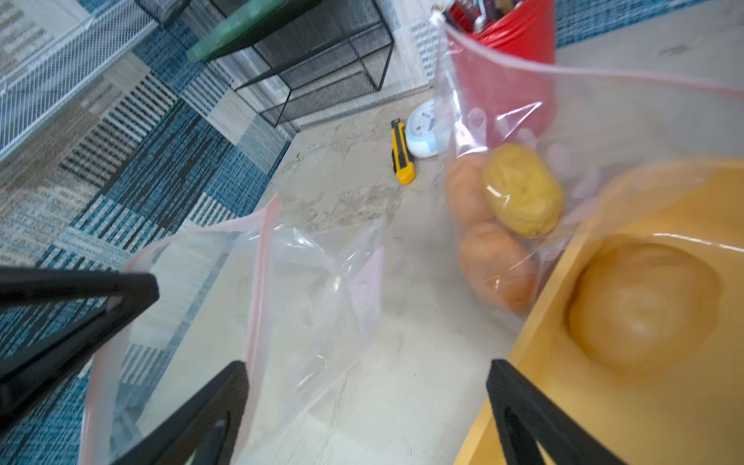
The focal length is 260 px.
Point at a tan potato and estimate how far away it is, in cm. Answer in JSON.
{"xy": [497, 265], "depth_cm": 22.9}
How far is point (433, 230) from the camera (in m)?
0.36
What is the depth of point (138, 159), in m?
0.53
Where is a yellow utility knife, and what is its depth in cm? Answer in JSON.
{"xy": [401, 159], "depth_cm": 43.9}
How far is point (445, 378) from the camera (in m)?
0.26
